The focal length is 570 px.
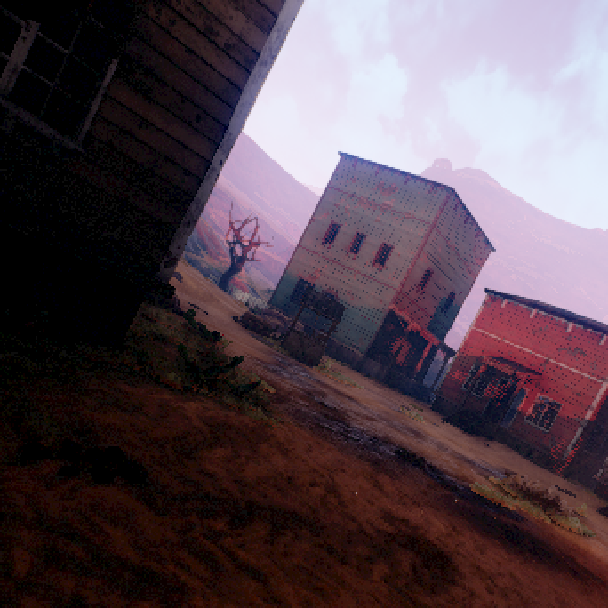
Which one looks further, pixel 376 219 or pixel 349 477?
pixel 376 219

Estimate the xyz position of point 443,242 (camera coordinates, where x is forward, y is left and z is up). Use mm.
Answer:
(33288, -8190, 3344)

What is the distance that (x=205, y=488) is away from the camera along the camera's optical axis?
4.18 meters

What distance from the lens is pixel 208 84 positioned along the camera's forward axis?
6875 mm

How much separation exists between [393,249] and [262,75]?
26.3 meters

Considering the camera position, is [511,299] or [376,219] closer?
[511,299]

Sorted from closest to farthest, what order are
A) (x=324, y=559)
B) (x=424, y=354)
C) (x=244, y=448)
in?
(x=324, y=559), (x=244, y=448), (x=424, y=354)

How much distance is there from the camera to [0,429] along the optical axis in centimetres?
364

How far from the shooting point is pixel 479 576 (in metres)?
5.00

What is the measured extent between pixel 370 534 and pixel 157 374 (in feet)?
11.3

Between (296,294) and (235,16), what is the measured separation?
95.5 ft

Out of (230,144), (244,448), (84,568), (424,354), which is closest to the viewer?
(84,568)

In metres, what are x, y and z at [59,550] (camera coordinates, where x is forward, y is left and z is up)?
(2.62, 1.11, -1.14)

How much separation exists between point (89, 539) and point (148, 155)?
476cm

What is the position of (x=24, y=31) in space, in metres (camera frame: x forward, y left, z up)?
(6.11, 2.46, 2.36)

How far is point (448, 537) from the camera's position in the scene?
19.3 ft

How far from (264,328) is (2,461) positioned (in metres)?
18.7

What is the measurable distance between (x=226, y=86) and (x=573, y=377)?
76.6 ft

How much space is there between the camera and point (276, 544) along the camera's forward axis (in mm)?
3712

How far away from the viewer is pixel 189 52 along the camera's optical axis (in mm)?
6738

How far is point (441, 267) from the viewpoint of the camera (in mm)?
34164

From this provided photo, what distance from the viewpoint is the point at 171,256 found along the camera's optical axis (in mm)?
7031

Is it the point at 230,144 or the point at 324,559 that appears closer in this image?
the point at 324,559
